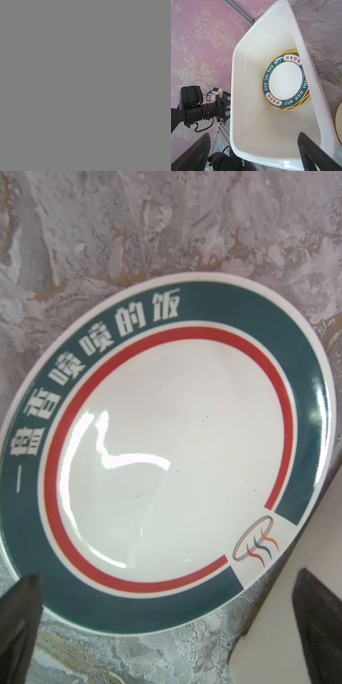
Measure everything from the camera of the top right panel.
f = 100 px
* **left/right shift for the yellow plate located at 291,107 (meters; count left as positive):** -0.119
* **jaw tip to the white plastic bin located at 263,155 distance (meters):** 0.111
* **the yellow plate located at 291,107 z distance from camera (meters):** 0.293
